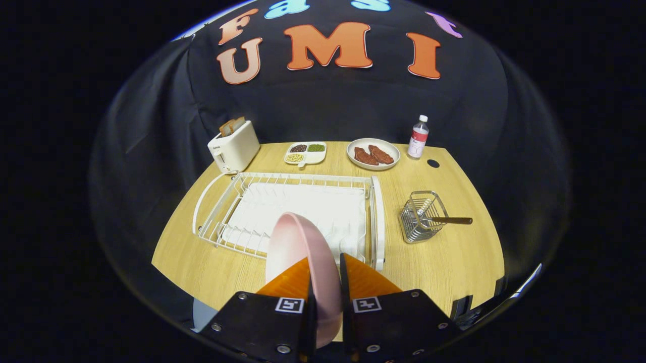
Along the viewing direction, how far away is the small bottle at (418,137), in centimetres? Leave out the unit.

47.6

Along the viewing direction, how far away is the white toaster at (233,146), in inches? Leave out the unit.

18.4

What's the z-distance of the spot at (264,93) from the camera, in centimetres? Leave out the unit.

58.4

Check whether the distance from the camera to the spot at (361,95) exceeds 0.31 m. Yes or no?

Yes

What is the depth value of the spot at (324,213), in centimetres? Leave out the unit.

39.1

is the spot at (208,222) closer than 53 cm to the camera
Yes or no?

Yes

